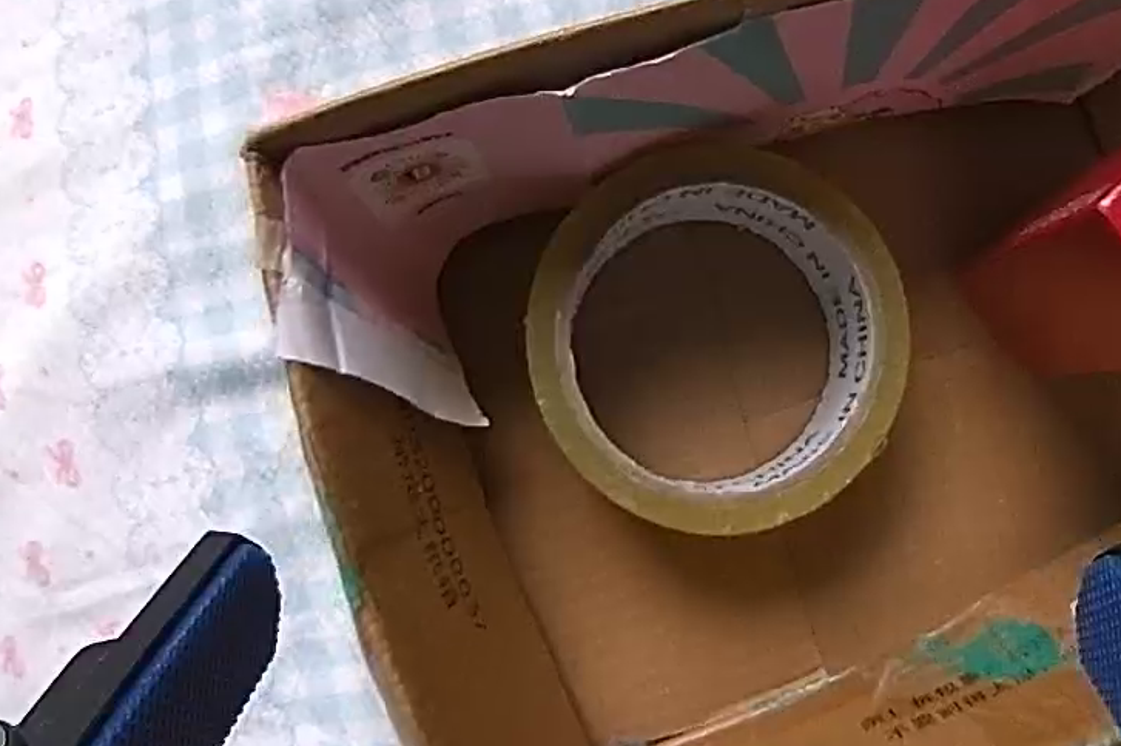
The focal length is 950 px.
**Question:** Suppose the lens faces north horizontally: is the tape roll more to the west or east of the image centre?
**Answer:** East.

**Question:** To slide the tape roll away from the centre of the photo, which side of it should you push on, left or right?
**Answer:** Left.

